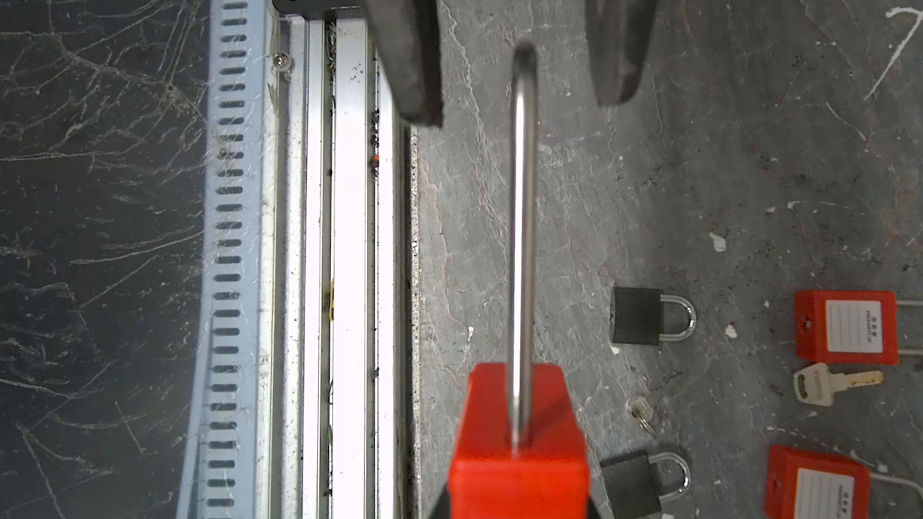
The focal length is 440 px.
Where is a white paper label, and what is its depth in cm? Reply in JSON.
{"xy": [855, 319], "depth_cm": 24.7}
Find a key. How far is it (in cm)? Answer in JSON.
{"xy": [816, 384], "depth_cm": 26.3}
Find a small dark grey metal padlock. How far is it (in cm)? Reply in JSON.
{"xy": [634, 303], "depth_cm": 26.2}
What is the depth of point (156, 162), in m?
0.29
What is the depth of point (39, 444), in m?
0.28
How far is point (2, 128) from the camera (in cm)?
30.0
